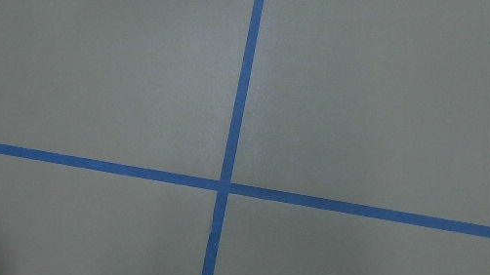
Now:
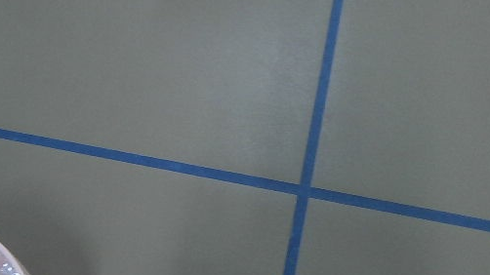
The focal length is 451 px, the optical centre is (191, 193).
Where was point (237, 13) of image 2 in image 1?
[160, 11]
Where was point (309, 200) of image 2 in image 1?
[230, 196]
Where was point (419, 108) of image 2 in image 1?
[334, 105]
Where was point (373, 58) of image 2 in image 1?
[291, 57]
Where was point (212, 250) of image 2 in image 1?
[132, 248]
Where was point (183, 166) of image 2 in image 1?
[104, 164]
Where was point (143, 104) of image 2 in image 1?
[64, 102]
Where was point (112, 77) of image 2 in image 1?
[32, 75]
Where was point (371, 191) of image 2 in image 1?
[288, 186]
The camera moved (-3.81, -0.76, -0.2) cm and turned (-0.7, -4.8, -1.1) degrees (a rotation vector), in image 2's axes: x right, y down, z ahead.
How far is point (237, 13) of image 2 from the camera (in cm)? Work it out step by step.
Match in image 1: (160, 11)
Lens distortion: small
Without the rotation = (160, 11) rotated by (0.7, 4.8, 1.1) degrees = (201, 5)
Shift in x = 201 - 237 = -36 px
Pixels from centre = 201 - 191 = 10 px
Depth = (focal length × move right - pixels from centre × move ahead) / shift = (451 × (-3.81) - 10 × (-0.2)) / (-36) = (-1718.31 - (-2)) / (-36) = -1716.31 / (-36) = 47.7 cm
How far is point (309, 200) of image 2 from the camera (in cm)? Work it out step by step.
Match in image 1: (230, 196)
Lens distortion: small
Without the rotation = (230, 196) rotated by (0.7, 4.8, 1.1) degrees = (268, 192)
Shift in x = 268 - 309 = -41 px
Pixels from centre = 268 - 191 = 77 px
Depth = (focal length × move right - pixels from centre × move ahead) / shift = (451 × (-3.81) - 77 × (-0.2)) / (-41) = (-1718.31 - (-15.4)) / (-41) = -1702.91 / (-41) = 41.5 cm
